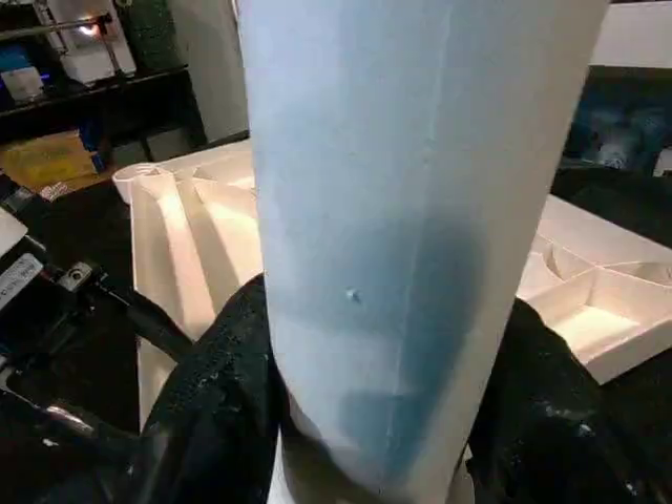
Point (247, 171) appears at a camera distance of 63.8 cm.
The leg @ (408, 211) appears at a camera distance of 5.0 cm.
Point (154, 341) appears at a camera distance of 26.9 cm.
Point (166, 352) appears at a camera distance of 27.0 cm.
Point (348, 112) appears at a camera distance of 4.6 cm.
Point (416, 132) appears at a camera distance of 4.5 cm.
